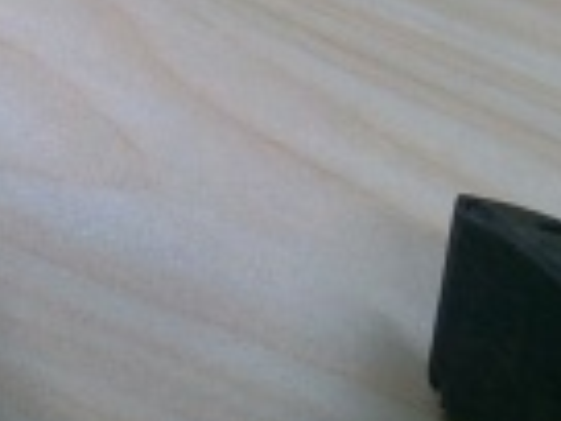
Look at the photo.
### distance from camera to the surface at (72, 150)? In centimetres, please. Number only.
12

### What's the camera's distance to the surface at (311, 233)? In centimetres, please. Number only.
12

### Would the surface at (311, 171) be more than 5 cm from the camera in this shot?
Yep.

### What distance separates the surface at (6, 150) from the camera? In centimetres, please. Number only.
12

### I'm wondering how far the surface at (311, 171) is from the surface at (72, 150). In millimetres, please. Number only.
32

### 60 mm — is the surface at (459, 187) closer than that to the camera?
Nope.

